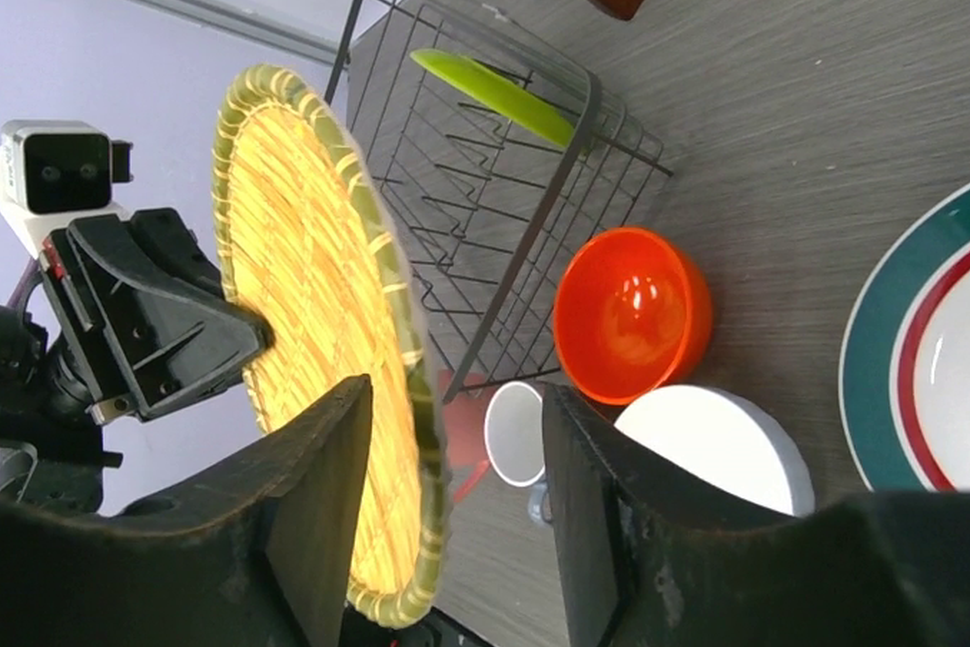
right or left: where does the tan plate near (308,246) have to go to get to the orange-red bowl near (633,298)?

right

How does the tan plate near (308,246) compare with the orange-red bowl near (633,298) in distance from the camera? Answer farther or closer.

closer

